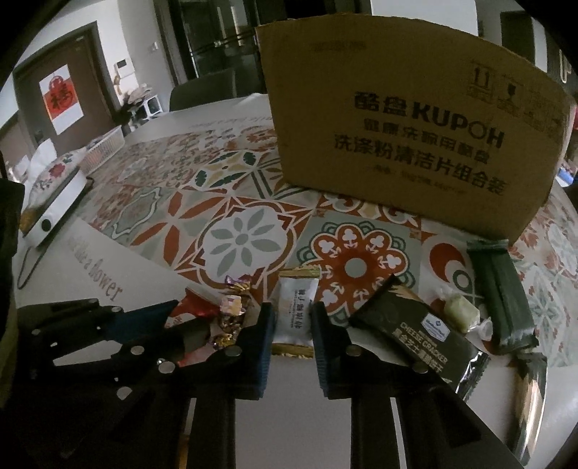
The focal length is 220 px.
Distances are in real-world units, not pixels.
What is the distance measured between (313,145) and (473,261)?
153 millimetres

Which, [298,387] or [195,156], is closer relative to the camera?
[298,387]

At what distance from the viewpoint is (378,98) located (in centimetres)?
10.7

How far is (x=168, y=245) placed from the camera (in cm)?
18.4

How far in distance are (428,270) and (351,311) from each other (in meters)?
0.064

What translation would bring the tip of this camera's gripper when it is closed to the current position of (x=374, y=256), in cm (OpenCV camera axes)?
(5.6, -3.1, 1.9)

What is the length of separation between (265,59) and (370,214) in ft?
0.479

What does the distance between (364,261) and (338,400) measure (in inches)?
3.57

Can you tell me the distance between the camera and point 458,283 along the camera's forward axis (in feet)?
0.403

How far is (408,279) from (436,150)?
88 mm

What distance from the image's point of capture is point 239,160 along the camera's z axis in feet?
0.874

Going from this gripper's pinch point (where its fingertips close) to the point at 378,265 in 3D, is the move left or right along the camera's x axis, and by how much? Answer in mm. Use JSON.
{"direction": "right", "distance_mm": 56}

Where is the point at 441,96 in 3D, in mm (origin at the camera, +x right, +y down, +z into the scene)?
(86, -88, 84)

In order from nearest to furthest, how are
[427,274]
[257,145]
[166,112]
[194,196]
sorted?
1. [427,274]
2. [194,196]
3. [257,145]
4. [166,112]

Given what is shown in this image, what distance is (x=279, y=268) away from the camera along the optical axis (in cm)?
15.2

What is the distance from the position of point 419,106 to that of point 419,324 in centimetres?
12.6

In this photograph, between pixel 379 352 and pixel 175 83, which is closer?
pixel 379 352

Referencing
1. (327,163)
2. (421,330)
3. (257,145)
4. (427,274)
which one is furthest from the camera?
(257,145)

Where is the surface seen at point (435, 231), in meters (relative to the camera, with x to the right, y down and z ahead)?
(0.116, -0.014, 0.153)

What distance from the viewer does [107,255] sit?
193 mm

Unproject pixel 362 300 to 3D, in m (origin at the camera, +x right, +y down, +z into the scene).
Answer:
(0.042, 0.032, 0.129)

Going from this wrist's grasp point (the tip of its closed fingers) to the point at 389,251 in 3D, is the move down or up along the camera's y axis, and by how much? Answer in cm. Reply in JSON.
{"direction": "up", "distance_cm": 3.4}

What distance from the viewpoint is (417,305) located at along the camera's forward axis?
0.354 ft

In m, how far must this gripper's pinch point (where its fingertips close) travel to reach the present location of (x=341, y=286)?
0.033

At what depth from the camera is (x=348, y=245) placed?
0.158m

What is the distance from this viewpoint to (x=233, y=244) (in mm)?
172
